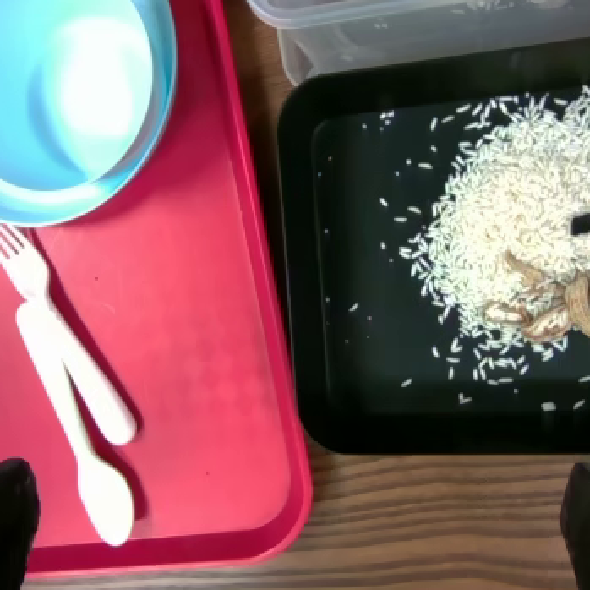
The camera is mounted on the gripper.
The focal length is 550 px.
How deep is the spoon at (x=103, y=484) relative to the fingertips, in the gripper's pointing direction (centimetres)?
I'd say 18.0 cm.
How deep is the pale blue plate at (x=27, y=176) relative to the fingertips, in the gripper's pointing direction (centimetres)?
I'd say 24.9 cm.
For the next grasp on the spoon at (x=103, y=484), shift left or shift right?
For the spoon at (x=103, y=484), it's left.
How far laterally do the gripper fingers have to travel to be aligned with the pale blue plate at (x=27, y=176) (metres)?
About 0.163 m to the left.
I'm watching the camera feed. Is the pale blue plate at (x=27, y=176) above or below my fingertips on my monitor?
The pale blue plate at (x=27, y=176) appears above the fingertips in the camera image.
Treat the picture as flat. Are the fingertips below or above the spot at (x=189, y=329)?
The fingertips appear below the spot at (x=189, y=329) in the picture.
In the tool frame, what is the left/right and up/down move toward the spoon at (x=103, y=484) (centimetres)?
Go 12.0 cm to the left and 17.7 cm down.
